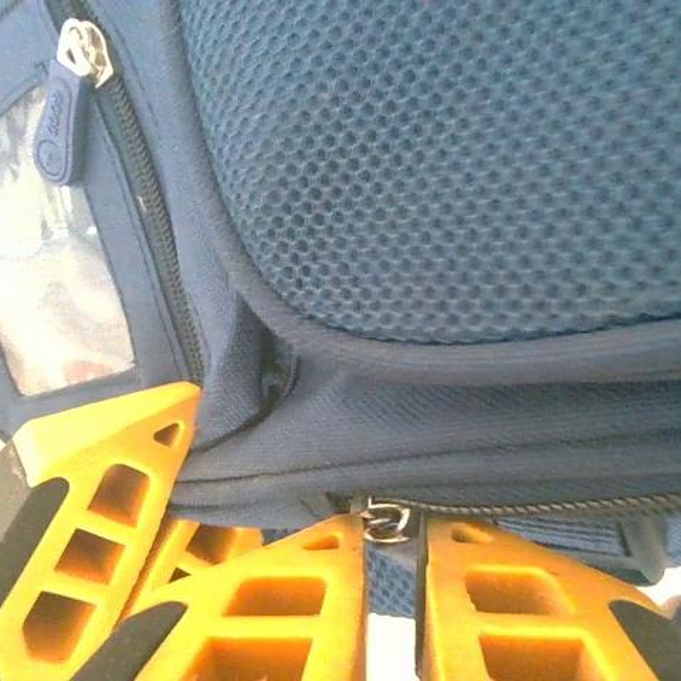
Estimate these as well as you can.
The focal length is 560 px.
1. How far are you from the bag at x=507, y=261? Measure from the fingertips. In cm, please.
5.1
